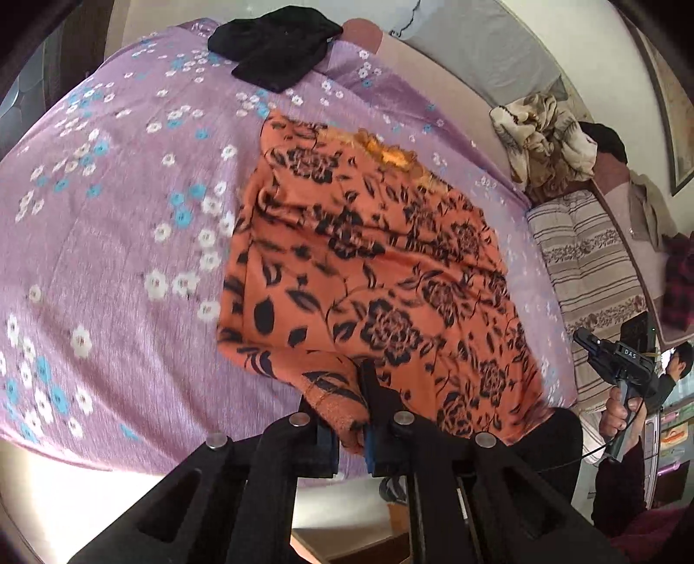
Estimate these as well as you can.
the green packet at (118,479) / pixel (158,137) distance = not in this picture
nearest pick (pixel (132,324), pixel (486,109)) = pixel (132,324)
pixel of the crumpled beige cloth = (542,135)
